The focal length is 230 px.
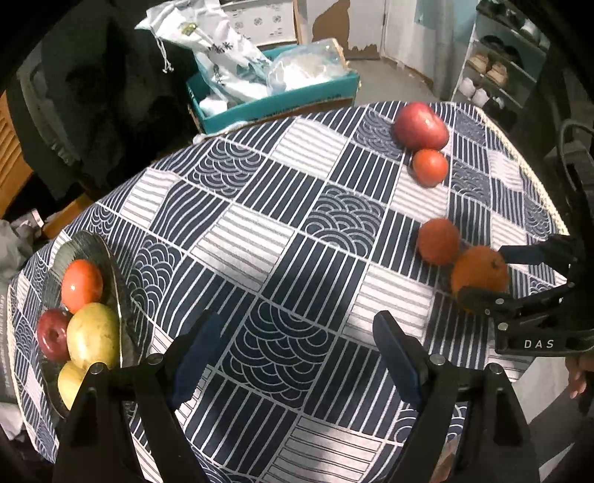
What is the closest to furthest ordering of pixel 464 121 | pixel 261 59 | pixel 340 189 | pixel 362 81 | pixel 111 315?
1. pixel 111 315
2. pixel 340 189
3. pixel 464 121
4. pixel 261 59
5. pixel 362 81

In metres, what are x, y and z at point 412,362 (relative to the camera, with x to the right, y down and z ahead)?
(0.044, 0.042, 0.070)

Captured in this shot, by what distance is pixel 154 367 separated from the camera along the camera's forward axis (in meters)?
0.065

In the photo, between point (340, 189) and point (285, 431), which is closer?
point (285, 431)

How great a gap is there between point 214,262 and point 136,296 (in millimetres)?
96

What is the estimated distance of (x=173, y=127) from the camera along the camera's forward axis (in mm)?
494

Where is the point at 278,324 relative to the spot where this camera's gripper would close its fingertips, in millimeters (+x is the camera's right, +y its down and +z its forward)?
(-13, 25, 46)

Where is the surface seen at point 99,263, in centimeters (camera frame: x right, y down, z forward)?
(-23.0, 1.6, 19.3)

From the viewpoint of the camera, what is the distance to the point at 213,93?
0.393 m

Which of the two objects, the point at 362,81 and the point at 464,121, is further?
the point at 362,81

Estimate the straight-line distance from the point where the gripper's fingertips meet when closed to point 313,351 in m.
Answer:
0.061

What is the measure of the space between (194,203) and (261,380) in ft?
0.592

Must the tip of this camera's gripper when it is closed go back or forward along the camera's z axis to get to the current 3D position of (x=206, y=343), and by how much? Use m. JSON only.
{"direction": "back", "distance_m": 0.038}

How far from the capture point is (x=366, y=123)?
265 mm

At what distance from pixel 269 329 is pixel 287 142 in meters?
0.208

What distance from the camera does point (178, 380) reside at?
6.4cm

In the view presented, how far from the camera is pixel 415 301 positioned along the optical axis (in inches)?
7.29

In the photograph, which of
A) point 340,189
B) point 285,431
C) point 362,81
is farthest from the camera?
point 362,81

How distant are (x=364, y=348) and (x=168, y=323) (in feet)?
0.542

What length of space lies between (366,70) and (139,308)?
167.6 centimetres

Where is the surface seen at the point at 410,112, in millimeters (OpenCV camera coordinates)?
(140, -168, 214)

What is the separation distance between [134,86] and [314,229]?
20.95 inches

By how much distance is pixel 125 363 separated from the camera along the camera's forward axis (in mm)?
123

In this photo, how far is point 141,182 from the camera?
0.235m

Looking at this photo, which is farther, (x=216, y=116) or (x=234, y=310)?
(x=216, y=116)

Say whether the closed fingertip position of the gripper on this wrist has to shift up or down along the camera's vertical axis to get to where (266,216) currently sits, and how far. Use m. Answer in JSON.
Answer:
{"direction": "up", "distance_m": 0.069}

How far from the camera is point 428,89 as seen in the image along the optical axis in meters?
1.016
